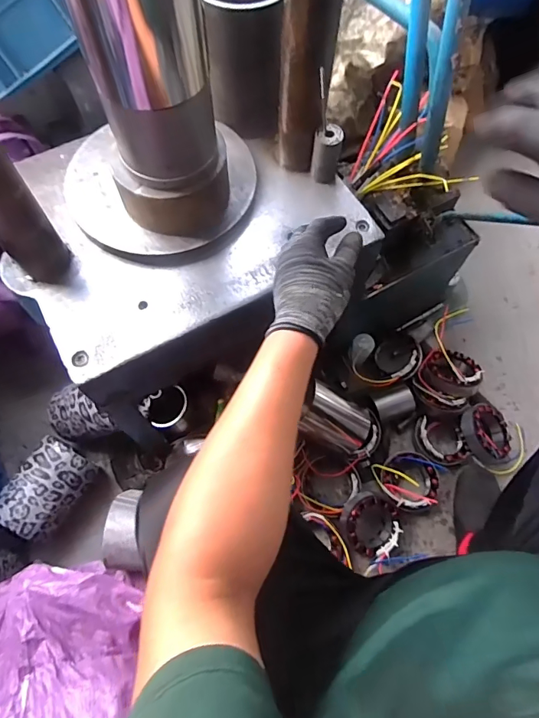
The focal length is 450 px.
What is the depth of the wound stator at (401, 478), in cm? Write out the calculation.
Endpoints: (372, 474), (438, 474)
Real size ≈ 13.1 cm
Size in pixels = 438 − 372 = 66 px
Distance from the camera = focal length × real size / size in pixels = 450 × 13.1 / 66 = 89.3 cm
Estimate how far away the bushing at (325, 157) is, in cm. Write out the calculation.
Endpoints: (332, 123), (319, 183)
Real size ≈ 8.9 cm
Size in pixels = √((332 − 319)² + (183 − 123)²) = 61 px
Distance from the camera = focal length × real size / size in pixels = 450 × 8.9 / 61 = 65.7 cm
